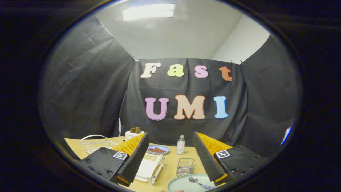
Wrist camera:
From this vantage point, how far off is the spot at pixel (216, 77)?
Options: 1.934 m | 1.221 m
1.221 m
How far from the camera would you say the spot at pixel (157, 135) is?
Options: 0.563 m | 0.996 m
0.996 m
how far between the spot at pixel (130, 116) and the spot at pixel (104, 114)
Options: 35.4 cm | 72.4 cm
35.4 cm
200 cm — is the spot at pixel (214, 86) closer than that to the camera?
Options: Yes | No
Yes
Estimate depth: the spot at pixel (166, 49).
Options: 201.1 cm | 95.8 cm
201.1 cm
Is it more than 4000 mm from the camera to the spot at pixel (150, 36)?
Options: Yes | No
No
